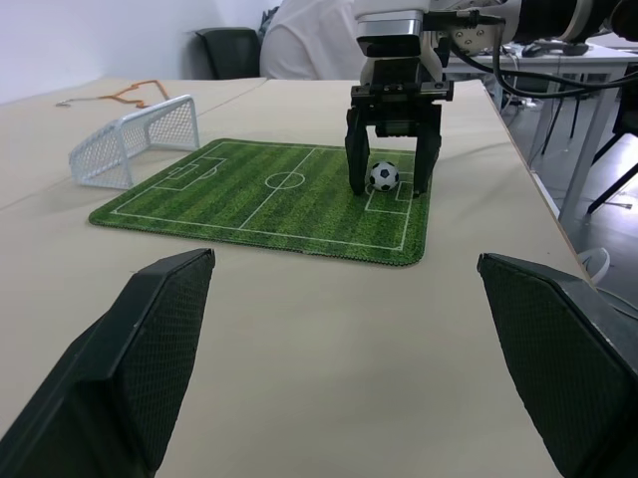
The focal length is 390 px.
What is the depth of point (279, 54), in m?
1.198
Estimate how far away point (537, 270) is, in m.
0.082
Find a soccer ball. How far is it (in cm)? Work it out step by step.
Location: (384, 174)
Endpoints: (384, 162), (384, 191)
Size in pixels = 191 - 162 = 29 px
Actual size ≈ 2.3 cm
Distance from the camera = focal length × actual size / size in pixels = 390 × 2.3 / 29 = 30.9 cm
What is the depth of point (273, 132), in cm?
45.9
